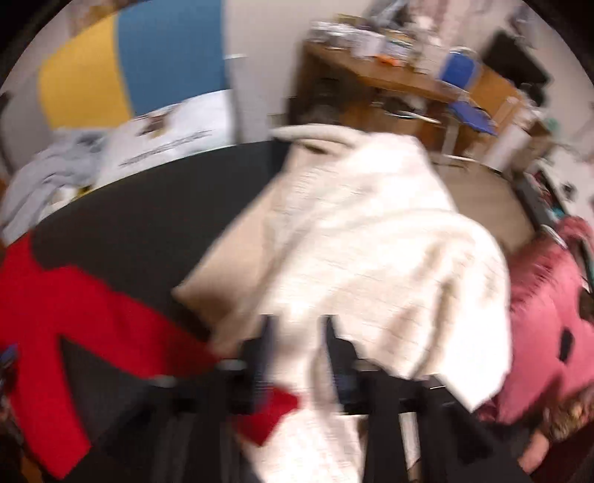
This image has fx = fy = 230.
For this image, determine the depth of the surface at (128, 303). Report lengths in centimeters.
It's about 28.0 cm away.

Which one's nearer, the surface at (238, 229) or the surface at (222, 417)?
Should be the surface at (222, 417).

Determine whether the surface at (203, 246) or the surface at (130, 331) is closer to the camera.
That's the surface at (130, 331).

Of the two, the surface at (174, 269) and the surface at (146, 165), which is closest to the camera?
Should be the surface at (174, 269).

